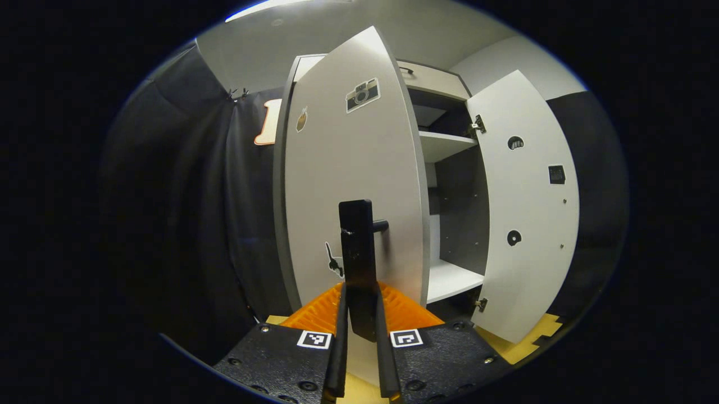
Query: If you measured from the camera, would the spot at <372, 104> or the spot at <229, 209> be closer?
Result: spot at <372, 104>
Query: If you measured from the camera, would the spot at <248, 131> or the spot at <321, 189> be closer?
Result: spot at <321, 189>
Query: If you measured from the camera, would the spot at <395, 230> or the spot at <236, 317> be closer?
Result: spot at <395, 230>
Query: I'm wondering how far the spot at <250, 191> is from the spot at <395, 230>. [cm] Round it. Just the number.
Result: 70
